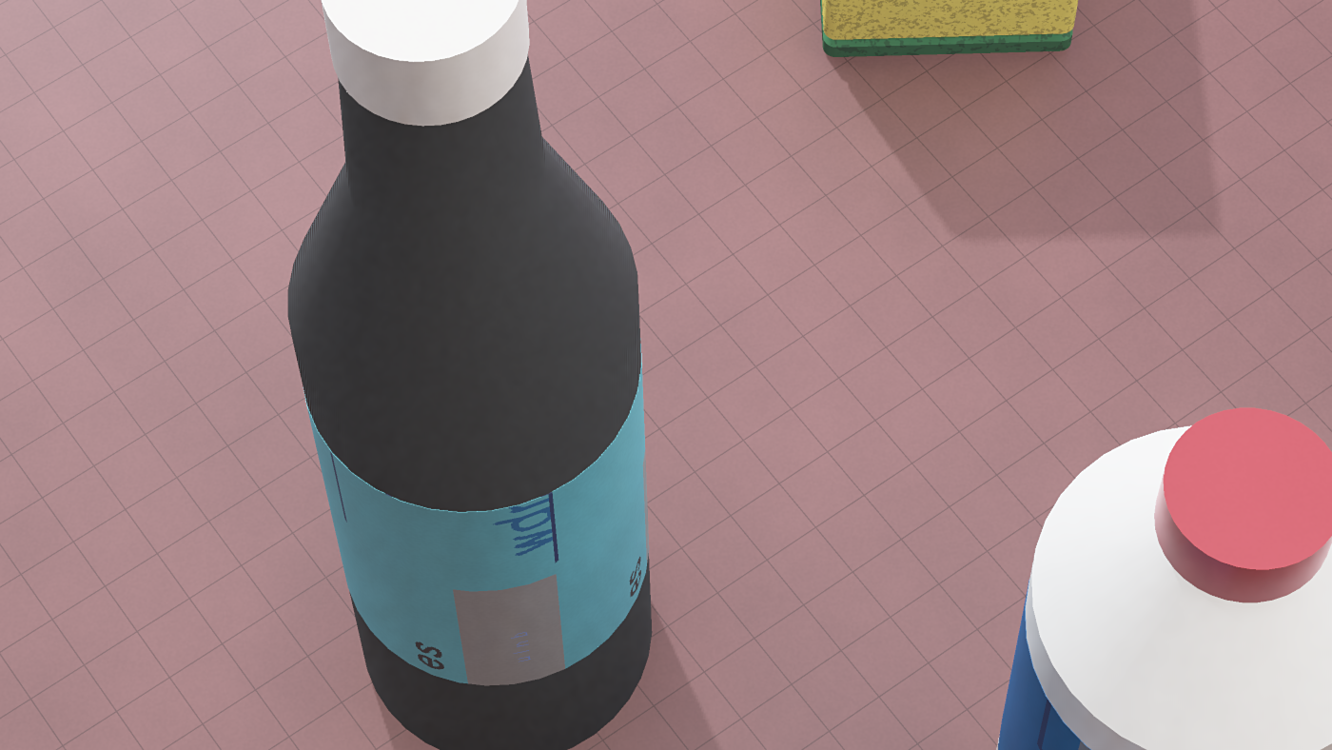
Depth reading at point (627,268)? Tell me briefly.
About 56.6 cm.
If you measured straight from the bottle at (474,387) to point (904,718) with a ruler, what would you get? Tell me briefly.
roughly 17.0 cm
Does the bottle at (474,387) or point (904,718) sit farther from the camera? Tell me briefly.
point (904,718)
